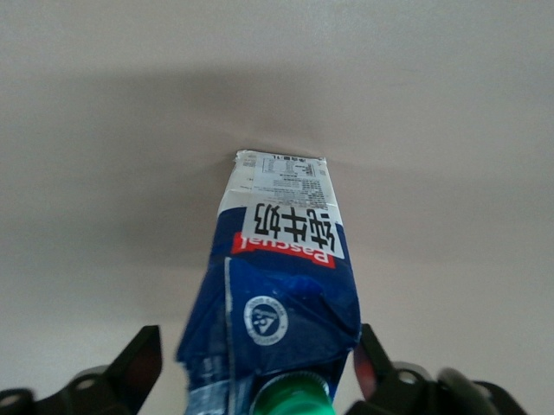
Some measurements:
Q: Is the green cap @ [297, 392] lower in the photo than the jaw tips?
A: Yes.
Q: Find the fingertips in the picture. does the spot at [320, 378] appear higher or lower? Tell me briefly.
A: The spot at [320, 378] is lower in the picture.
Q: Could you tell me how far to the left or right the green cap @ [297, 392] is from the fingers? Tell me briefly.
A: Laterally, the green cap @ [297, 392] lies away from the gripper tips by 1.7 centimetres right.
